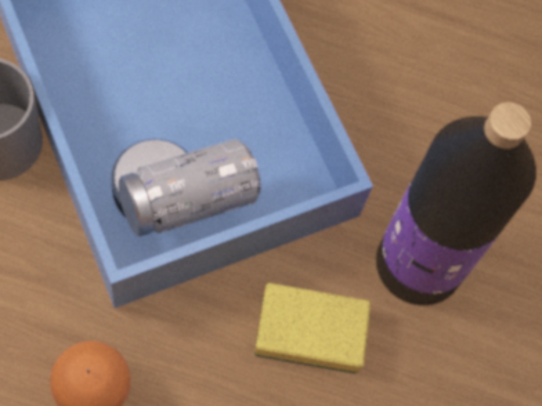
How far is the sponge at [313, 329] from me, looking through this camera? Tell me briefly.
About 1032 millimetres from the camera.
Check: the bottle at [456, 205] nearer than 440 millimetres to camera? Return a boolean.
false
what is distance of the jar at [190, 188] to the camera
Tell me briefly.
It's 999 millimetres away.
